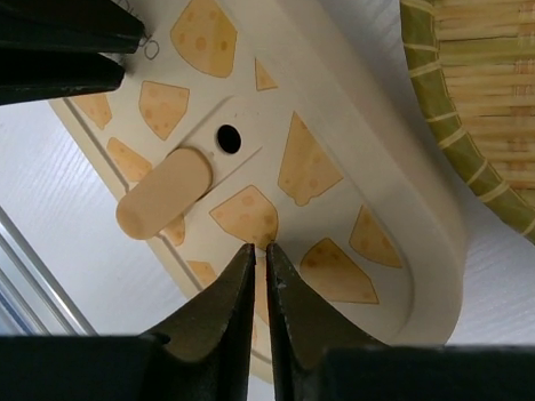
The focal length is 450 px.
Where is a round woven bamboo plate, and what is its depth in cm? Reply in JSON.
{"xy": [518, 2], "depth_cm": 12.5}
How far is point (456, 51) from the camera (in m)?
0.132
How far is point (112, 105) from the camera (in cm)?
16.3
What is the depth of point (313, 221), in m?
0.136
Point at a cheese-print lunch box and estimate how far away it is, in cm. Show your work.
Position in the image: (246, 130)
Edge pixels: (121, 225), (354, 53)
Size in pixels = √((354 − 121)² + (225 − 53)²) = 290 px
Real size ≈ 9.8 cm
Distance from the camera = focal length × real size ÷ size in pixels = 450 × 9.8 ÷ 290 = 15.2 cm
